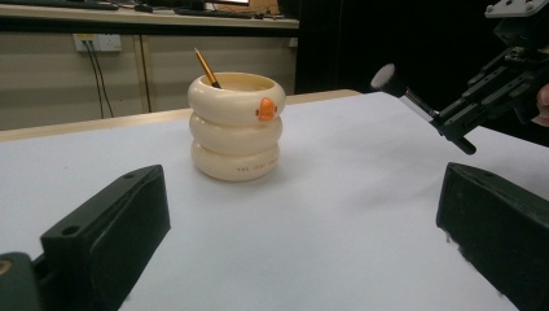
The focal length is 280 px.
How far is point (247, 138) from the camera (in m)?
0.275
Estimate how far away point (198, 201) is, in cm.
27.1
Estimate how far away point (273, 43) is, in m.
1.766
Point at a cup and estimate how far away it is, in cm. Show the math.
Position in the image: (235, 122)
Endpoints: (189, 126), (281, 126)
Apparent size = 281 − 189 = 92 px
Real size ≈ 9.6 cm
Depth = focal length × real size ÷ apparent size = 280 × 9.6 ÷ 92 = 29.2 cm
